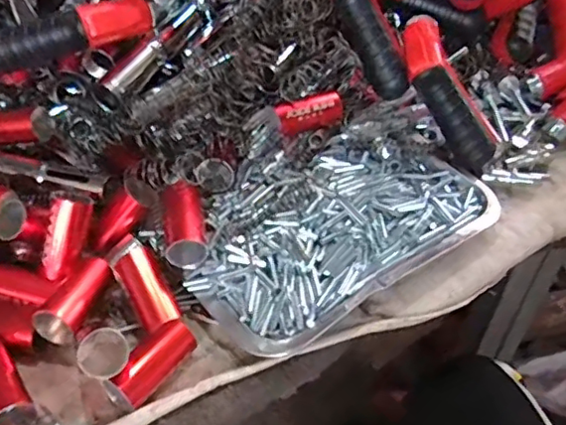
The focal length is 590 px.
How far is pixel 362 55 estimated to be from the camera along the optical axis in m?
0.525

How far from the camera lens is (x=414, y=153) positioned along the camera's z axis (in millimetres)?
526

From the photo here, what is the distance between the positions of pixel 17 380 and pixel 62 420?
1.54 inches

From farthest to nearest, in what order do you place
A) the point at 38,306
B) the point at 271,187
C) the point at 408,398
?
the point at 408,398 > the point at 271,187 > the point at 38,306

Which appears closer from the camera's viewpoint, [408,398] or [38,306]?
[38,306]

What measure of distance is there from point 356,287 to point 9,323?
0.248 m

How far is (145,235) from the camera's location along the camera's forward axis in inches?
17.88

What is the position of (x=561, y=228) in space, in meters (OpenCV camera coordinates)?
(0.246, 0.014, 0.519)

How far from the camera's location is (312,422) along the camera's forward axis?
37.66 inches

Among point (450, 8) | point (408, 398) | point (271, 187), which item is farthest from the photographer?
point (408, 398)

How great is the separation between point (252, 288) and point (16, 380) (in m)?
0.166

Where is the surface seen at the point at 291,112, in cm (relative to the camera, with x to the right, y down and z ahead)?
(0.7, -8.2, 48.0)

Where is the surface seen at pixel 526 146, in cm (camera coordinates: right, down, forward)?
(23.7, -6.4, 57.1)

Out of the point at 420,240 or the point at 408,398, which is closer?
the point at 420,240

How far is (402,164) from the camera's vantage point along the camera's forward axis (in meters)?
0.509

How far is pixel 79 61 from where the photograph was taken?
1.621ft

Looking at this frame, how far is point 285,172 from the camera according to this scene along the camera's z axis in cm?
48.8

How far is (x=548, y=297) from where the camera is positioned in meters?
1.027

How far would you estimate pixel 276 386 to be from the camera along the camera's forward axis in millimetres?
401

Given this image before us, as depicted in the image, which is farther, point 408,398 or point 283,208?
point 408,398

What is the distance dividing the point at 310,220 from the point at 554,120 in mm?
296

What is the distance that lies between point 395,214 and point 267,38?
18.2cm

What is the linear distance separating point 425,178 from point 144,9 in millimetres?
277
